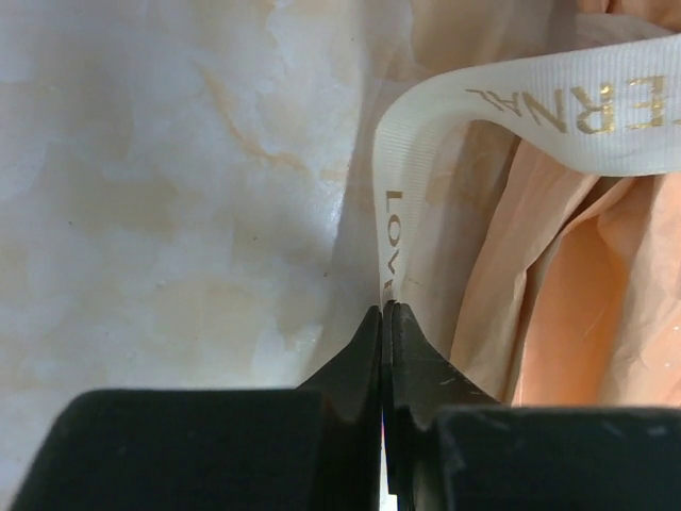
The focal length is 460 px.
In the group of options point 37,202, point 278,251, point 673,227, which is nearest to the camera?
point 673,227

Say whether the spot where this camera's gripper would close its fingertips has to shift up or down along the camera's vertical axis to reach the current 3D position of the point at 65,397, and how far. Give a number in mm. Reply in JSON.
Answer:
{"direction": "down", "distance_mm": 19}

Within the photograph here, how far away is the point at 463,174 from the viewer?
146mm

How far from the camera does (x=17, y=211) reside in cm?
11.2

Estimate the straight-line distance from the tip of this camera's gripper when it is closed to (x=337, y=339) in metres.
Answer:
0.020

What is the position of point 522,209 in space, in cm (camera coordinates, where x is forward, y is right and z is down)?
(11.8, 4.9, -1.2)

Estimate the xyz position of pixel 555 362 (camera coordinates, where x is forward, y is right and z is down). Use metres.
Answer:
(0.121, 0.059, 0.030)

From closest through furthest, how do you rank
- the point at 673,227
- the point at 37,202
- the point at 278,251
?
the point at 673,227
the point at 37,202
the point at 278,251

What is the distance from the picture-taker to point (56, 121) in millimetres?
108

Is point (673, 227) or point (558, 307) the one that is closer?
point (673, 227)

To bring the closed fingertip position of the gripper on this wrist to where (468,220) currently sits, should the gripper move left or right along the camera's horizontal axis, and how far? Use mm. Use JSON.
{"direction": "right", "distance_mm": 27}

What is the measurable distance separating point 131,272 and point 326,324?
0.059 metres

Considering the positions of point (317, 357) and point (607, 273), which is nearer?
point (607, 273)

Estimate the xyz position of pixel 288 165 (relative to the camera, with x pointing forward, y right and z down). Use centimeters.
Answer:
(12.8, -1.4, -2.5)

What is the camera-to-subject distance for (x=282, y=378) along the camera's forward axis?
0.154m

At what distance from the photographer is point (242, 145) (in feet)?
0.400

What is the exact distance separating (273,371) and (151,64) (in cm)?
9.4

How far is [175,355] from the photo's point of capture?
5.44 inches

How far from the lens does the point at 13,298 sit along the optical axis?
11.9 cm

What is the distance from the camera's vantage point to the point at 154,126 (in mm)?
114

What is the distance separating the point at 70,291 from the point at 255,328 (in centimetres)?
4.9

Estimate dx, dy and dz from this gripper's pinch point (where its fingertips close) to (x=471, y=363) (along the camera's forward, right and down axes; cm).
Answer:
(-1.7, 2.2, 1.2)

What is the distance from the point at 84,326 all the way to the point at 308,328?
0.199ft

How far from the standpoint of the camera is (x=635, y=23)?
9.0 centimetres

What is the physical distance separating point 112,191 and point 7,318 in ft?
0.133

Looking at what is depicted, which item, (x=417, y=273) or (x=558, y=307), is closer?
(x=558, y=307)

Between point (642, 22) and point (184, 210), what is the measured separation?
11.5 cm
